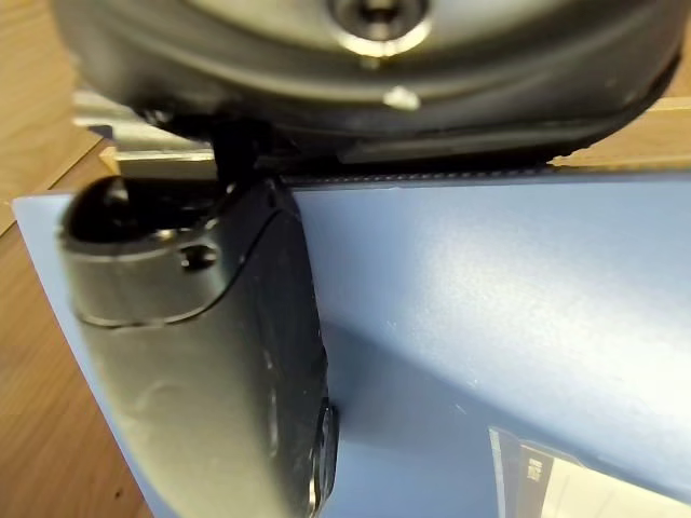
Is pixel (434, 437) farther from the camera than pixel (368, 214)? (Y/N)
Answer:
Y
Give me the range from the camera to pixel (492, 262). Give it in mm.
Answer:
68 millimeters
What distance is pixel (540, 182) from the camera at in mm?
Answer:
59 millimeters
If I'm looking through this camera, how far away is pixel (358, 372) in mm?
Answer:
92 millimeters
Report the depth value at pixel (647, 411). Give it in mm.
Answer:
73 millimeters
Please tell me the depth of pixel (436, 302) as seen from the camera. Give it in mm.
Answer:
75 millimeters
